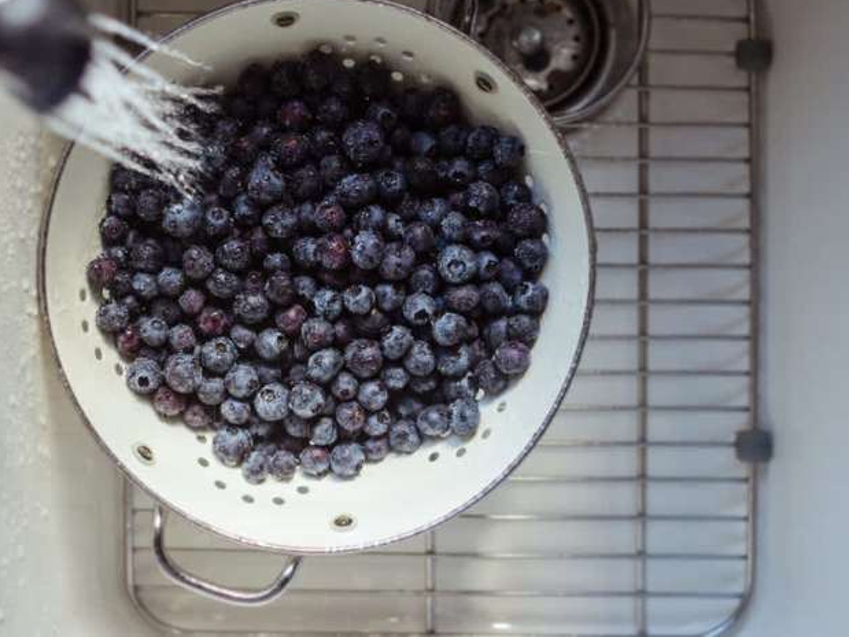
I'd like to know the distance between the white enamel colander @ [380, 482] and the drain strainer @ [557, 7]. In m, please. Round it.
0.27
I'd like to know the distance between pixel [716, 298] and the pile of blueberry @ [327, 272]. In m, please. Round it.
0.23
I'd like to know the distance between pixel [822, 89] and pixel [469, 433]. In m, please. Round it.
0.24
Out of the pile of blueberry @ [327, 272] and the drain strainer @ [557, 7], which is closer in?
pile of blueberry
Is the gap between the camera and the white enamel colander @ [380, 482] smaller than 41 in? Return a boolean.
true
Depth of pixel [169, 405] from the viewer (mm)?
739
